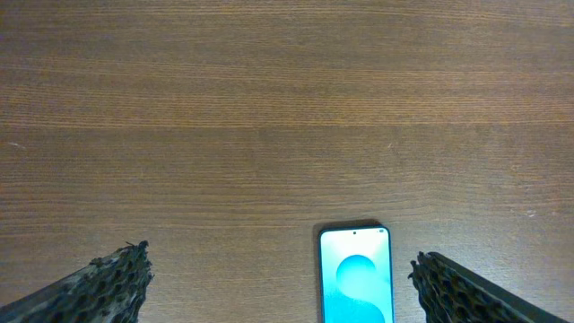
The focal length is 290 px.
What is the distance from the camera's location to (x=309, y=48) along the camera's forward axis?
311 millimetres

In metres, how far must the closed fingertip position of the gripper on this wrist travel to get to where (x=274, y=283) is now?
0.227

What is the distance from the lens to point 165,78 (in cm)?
29.8

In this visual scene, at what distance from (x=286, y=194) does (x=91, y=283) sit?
0.789 feet

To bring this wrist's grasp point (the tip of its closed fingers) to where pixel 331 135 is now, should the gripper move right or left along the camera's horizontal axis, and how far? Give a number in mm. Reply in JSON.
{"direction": "right", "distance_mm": 48}

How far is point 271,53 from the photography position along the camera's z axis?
307 millimetres

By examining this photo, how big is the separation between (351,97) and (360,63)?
0.039 meters

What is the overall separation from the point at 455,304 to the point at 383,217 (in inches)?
9.58

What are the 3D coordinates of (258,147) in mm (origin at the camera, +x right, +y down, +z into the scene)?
(-30, -15, 304)

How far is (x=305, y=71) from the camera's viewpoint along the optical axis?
12.19 inches

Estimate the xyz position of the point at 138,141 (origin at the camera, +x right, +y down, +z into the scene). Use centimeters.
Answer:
(-15.1, -2.1, 29.4)

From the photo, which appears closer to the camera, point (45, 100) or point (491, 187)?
point (45, 100)

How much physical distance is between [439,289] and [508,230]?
31.7cm

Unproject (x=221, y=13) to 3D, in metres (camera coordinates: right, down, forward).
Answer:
(-0.069, -0.155, 0.303)

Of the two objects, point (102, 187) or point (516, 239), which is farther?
point (516, 239)

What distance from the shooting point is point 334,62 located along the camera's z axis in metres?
0.312

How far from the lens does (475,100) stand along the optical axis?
0.325m

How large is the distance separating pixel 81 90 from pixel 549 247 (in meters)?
0.535

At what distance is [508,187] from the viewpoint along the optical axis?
1.071 ft

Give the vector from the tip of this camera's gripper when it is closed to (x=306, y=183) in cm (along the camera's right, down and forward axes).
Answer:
(2.1, -1.1, 21.2)

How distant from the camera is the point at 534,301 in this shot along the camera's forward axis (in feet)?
1.069

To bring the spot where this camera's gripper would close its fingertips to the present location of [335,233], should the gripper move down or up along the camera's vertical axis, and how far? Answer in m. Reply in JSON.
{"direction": "down", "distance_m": 0.040}

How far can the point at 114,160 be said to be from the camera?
0.958ft

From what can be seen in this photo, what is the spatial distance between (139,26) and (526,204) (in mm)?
465
